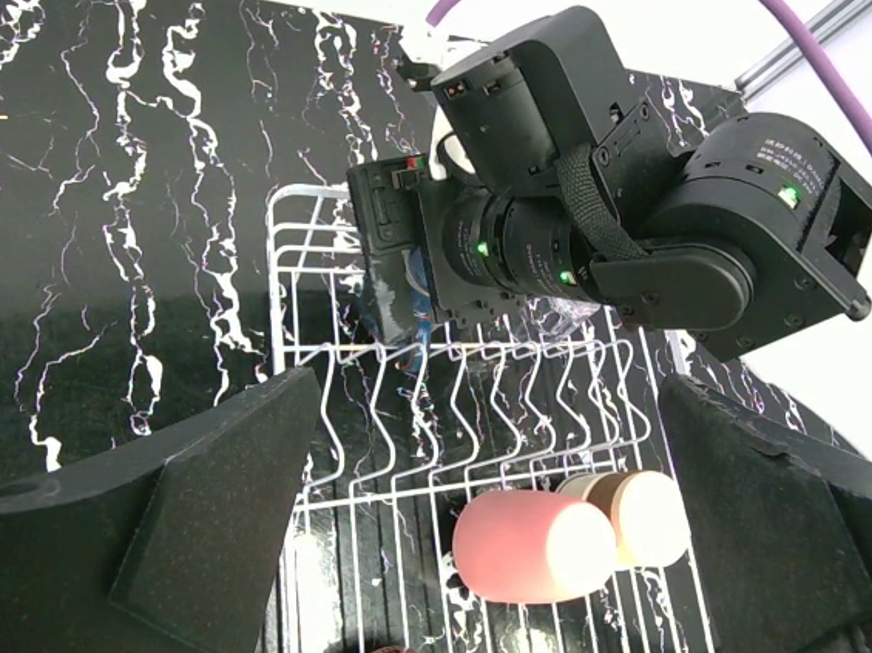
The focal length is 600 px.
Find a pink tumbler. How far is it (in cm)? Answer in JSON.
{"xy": [533, 547], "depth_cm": 35.9}
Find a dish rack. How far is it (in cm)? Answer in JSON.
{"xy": [502, 406], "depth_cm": 51.7}
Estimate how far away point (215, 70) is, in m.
0.497
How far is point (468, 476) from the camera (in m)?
0.481
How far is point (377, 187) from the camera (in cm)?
31.9
